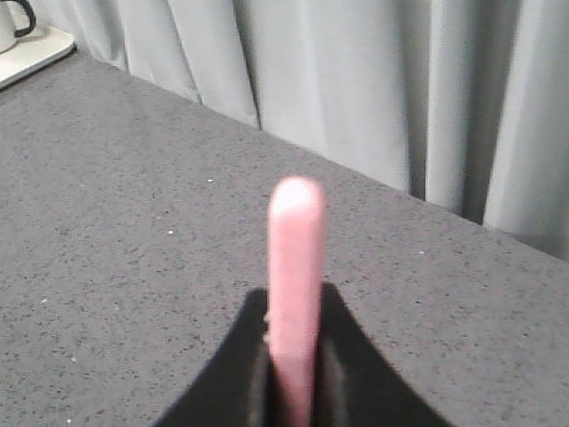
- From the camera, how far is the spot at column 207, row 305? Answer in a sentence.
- From the viewpoint of this photo, the spot at column 207, row 305 is 0.536 m away.
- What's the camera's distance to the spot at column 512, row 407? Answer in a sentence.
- In this image, the depth of the spot at column 512, row 407 is roughly 0.452 m.
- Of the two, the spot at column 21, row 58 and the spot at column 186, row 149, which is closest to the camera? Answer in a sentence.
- Comparing the spot at column 21, row 58 with the spot at column 186, row 149, the nearer to the camera is the spot at column 186, row 149.
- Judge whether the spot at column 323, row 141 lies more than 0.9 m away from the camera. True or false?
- false
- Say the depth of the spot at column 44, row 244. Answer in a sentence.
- The depth of the spot at column 44, row 244 is 0.603 m.
